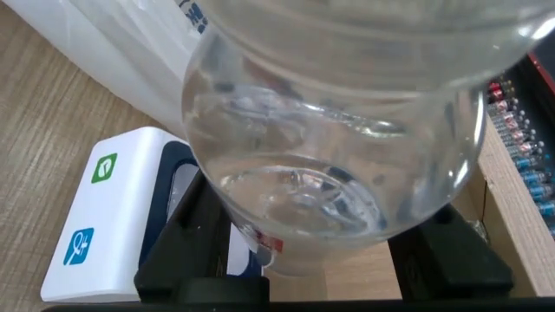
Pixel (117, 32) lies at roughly 192 mm from the camera.
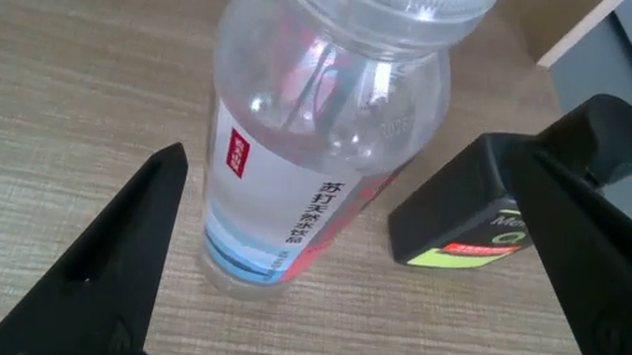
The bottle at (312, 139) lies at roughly 89 mm from the camera.
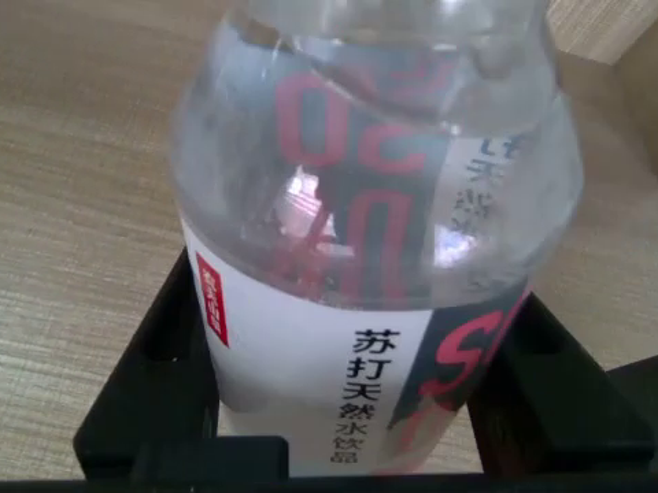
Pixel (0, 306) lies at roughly 180 mm from the camera.
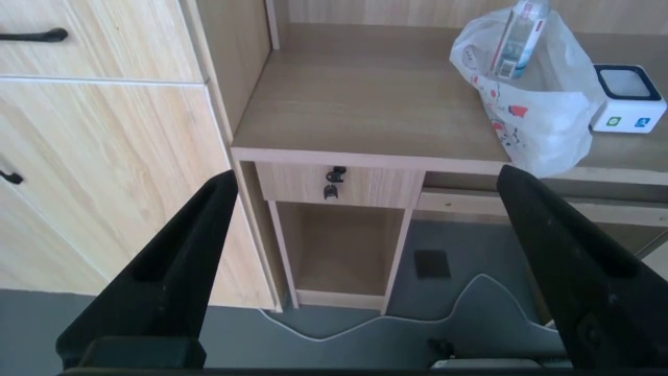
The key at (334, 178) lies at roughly 547 mm from the camera.
